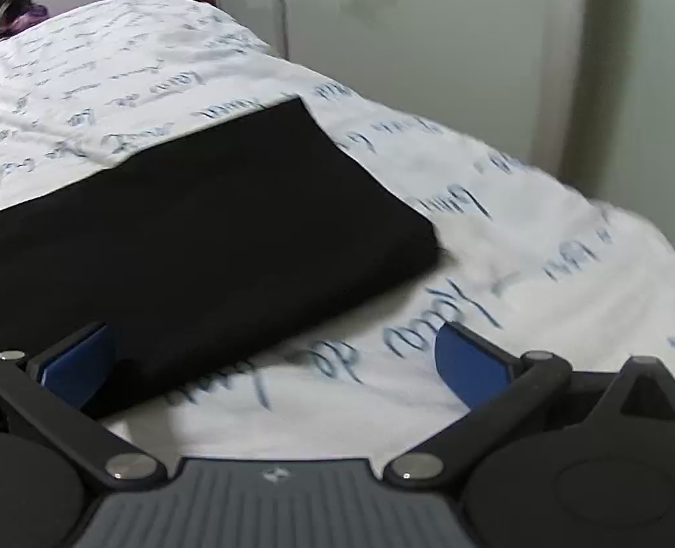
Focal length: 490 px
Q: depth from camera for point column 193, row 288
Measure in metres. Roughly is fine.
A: 0.17 metres
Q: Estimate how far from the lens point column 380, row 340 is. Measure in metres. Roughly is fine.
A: 0.15 metres
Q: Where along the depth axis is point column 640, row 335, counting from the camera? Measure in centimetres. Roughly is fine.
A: 14 centimetres
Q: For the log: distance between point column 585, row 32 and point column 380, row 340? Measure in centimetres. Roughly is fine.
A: 37 centimetres
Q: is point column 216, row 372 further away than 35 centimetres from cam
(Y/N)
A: N
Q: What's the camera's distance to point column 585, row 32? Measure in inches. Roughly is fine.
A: 14 inches
